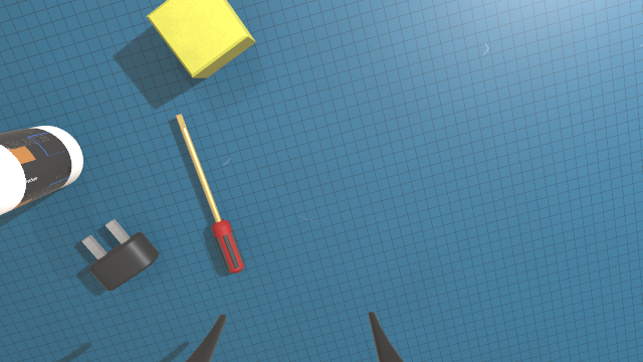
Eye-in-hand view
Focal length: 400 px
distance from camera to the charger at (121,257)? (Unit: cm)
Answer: About 28.5 cm from the camera.
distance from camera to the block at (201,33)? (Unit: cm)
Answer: About 23.4 cm from the camera.
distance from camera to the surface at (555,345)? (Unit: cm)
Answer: About 34.6 cm from the camera.
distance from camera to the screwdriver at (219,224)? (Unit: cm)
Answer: About 29.5 cm from the camera.
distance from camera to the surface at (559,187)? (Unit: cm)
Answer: About 31.1 cm from the camera.
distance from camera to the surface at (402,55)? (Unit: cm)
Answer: About 28.2 cm from the camera.
